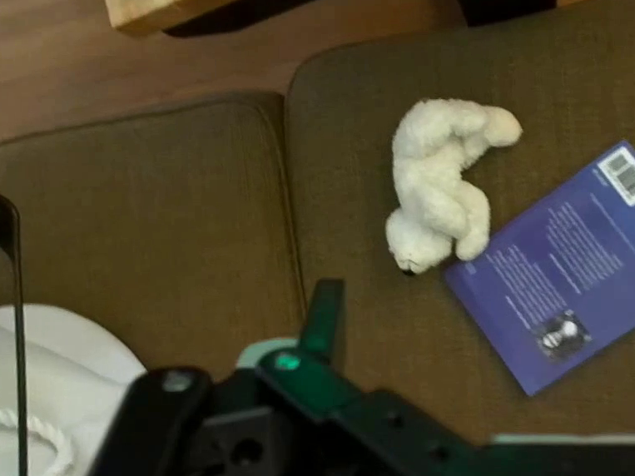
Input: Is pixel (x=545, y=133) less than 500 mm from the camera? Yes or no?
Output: No.
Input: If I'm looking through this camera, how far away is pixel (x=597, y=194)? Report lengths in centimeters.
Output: Approx. 58.3 cm.
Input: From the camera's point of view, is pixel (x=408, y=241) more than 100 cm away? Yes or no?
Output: No.
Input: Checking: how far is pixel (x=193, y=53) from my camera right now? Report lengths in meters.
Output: Approx. 1.401 m.
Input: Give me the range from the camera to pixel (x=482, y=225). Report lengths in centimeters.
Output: Approx. 60.8 cm.
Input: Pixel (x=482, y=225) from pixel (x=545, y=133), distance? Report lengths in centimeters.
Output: Approx. 11.8 cm.
